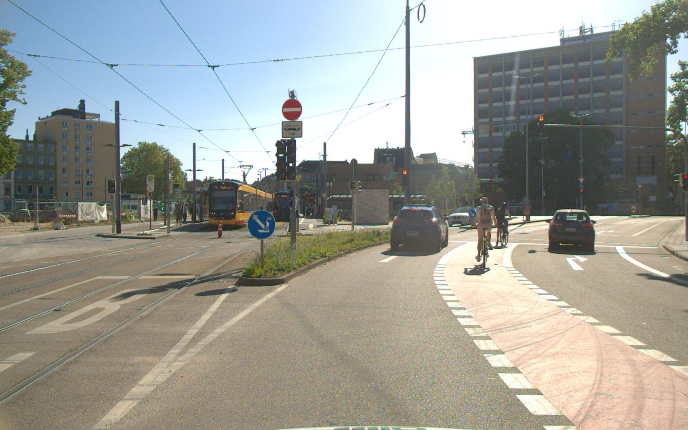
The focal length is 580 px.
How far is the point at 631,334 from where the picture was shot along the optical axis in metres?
7.35

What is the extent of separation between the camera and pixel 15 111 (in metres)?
59.8

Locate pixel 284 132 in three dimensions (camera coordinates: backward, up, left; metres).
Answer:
(-16.45, 2.15, 1.85)

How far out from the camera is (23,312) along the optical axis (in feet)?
28.1

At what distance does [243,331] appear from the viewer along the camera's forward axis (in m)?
7.40

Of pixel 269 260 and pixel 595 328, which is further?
pixel 269 260

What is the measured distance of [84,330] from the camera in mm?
7322

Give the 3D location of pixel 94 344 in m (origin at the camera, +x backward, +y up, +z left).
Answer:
(-6.63, -1.45, 2.93)

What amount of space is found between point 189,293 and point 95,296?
1613 mm

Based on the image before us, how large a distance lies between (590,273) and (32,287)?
491 inches

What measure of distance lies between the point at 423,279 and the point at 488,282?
1372mm

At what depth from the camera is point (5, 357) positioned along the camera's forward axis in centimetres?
604

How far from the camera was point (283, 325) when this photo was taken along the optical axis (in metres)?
7.80

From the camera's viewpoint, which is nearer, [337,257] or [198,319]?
[198,319]

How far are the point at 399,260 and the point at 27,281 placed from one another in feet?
31.2

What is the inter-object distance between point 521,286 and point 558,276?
2.25 meters

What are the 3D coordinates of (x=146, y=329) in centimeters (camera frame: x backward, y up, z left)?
(-738, -144, 259)

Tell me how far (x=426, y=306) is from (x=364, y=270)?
500cm

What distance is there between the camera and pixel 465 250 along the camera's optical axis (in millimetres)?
20982

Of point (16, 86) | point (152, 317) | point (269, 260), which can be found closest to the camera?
point (152, 317)

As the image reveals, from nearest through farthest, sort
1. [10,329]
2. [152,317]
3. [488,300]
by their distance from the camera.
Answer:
[10,329], [152,317], [488,300]

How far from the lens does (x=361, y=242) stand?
21.4 metres

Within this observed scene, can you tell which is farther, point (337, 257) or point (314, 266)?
point (337, 257)
